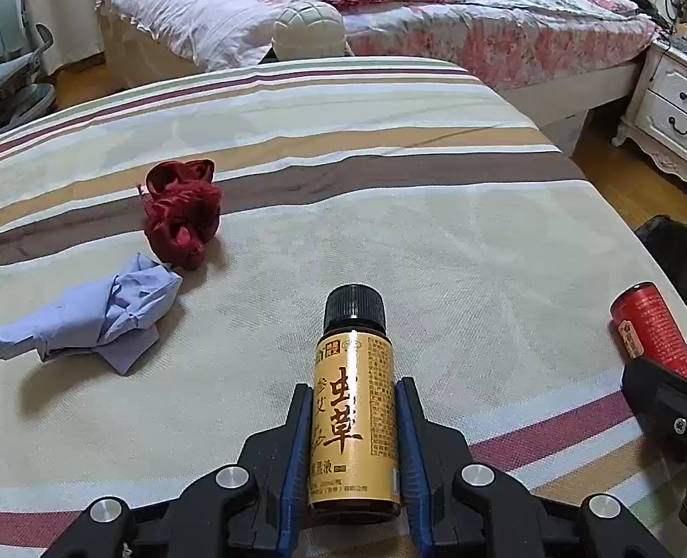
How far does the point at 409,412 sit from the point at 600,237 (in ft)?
0.514

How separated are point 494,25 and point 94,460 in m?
0.877

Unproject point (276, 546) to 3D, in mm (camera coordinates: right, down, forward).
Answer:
(-12, 47, 62)

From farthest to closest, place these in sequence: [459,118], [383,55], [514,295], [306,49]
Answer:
[383,55]
[306,49]
[459,118]
[514,295]

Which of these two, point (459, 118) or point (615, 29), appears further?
point (615, 29)

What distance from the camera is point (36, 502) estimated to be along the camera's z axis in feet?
0.315

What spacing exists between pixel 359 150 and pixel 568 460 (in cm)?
18.1

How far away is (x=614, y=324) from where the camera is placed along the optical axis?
0.153 meters

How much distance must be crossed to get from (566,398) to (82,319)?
0.171 meters

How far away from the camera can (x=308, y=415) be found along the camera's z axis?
4.08 inches

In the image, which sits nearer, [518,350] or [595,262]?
[518,350]

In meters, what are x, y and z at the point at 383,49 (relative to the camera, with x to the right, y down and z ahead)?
(0.057, -0.346, 0.565)

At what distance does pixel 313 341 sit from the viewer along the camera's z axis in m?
0.144

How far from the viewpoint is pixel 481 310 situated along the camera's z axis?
0.155 m

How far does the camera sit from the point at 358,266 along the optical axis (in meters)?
0.167

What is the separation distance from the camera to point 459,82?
30.9 cm

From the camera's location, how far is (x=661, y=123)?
1.303 metres

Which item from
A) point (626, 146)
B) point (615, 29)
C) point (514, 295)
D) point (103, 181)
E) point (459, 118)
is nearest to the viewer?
point (514, 295)

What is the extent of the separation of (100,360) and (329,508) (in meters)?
0.099

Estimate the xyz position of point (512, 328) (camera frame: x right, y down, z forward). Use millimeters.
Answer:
(64, 19, 149)

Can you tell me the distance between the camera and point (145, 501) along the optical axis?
103 mm

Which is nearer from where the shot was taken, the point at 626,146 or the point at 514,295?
the point at 514,295

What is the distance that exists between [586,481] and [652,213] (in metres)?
1.595
